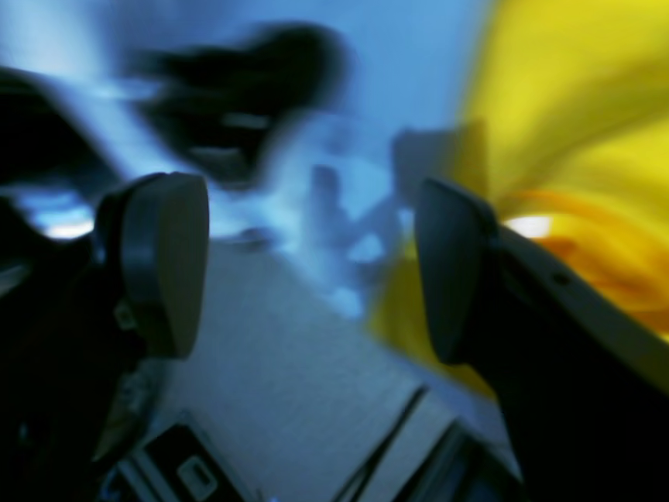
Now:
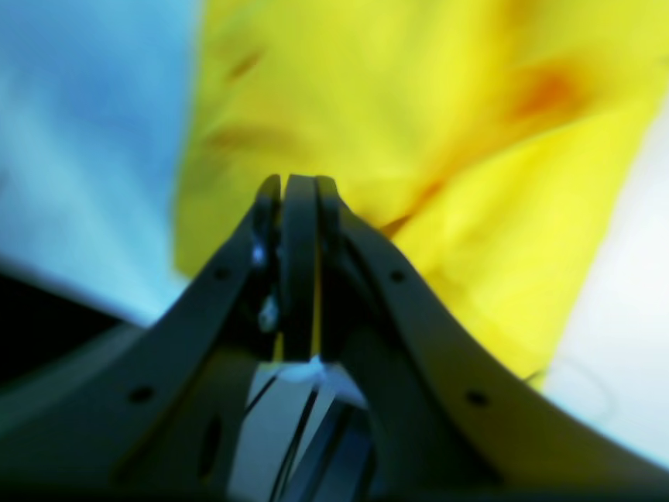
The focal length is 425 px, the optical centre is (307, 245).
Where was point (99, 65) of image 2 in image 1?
[387, 31]
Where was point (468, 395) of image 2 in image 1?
on the gripper
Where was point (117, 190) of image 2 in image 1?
[338, 172]
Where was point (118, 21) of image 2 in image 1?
out of view
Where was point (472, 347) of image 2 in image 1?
on the gripper
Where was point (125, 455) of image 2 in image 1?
on the gripper
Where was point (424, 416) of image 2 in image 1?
on the gripper
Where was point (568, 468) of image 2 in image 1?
on the gripper
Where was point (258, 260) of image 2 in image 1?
on the gripper
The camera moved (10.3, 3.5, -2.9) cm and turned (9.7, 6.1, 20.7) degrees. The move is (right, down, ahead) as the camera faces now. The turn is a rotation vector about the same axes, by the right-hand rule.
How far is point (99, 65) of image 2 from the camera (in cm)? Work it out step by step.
Match in image 1: (387, 31)
Lens distortion: small
Without the rotation = (387, 31) rotated by (-9.7, -6.1, -20.7) degrees = (276, 109)
Disparity in x = 276 - 99 = 177 px
Pixels from centre = 276 - 307 = -31 px
Depth = (focal length · move right - pixels from centre · move ahead) / disparity = (425 · 10.3 - (-31) · (-2.9)) / 177 = (4377.5 - 89.9) / 177 = 4287.6 / 177 = 24.2 cm
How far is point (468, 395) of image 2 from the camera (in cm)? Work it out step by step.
Match in image 1: it moves with the camera, so can't triangulate
Depth ≈ 5.8 cm
